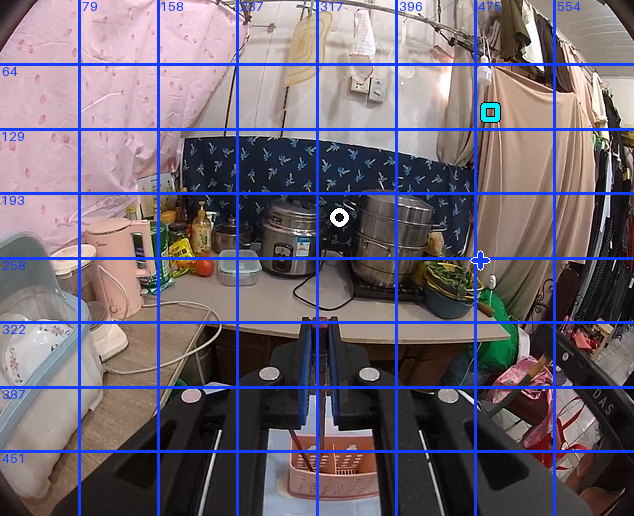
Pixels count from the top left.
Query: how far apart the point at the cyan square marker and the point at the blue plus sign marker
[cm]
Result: ~74.6 cm
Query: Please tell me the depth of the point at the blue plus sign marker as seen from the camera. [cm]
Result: ~108.3 cm
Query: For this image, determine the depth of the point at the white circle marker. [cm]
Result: ~118.2 cm
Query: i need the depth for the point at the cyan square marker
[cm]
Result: ~86.2 cm
